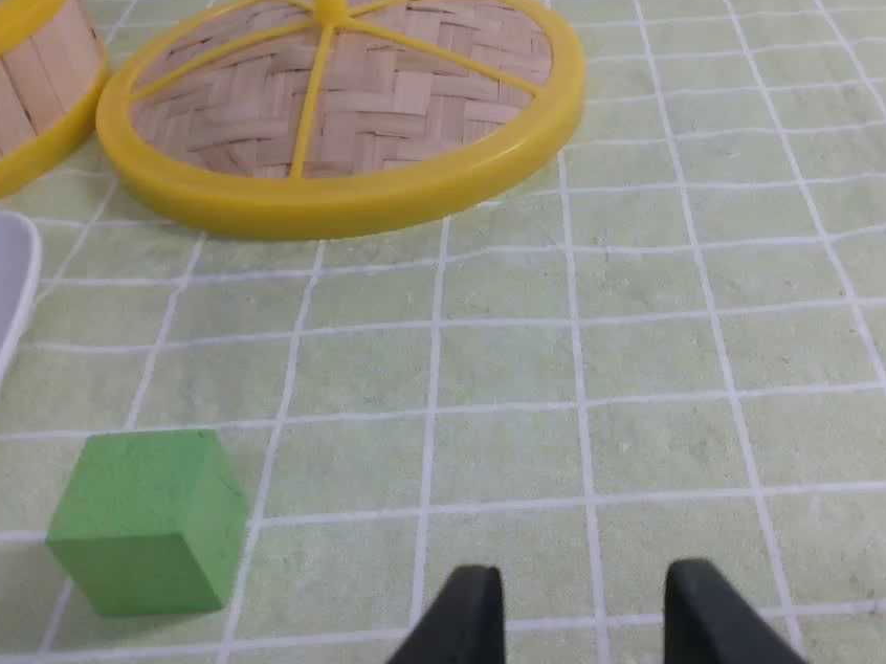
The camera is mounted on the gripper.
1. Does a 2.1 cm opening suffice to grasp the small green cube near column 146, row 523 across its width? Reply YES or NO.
NO
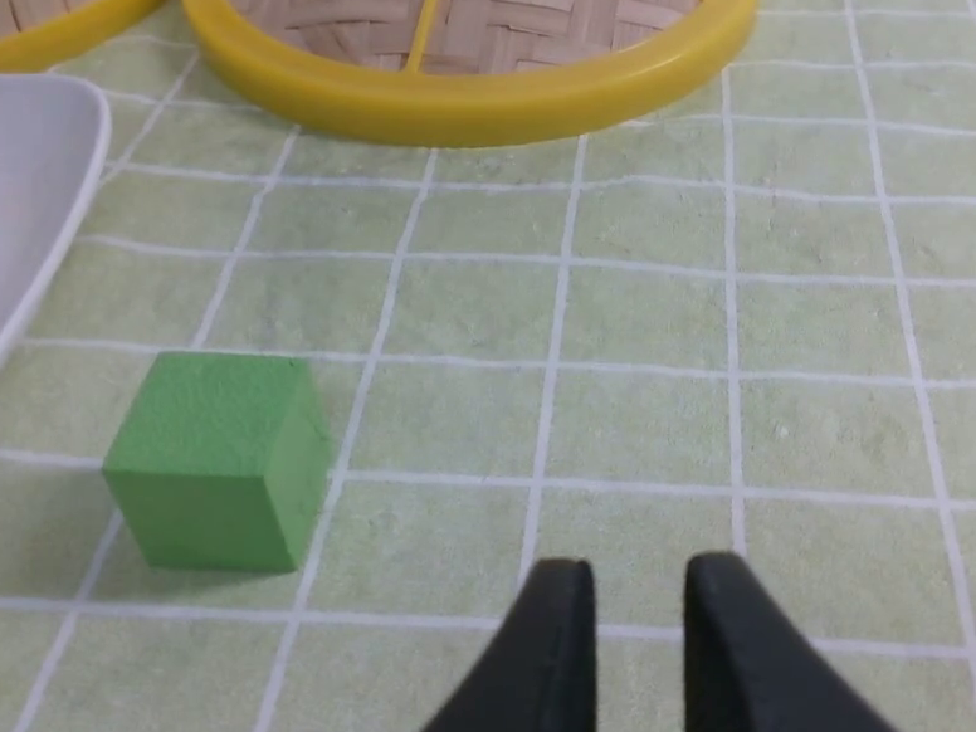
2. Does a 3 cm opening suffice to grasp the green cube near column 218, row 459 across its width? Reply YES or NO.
NO
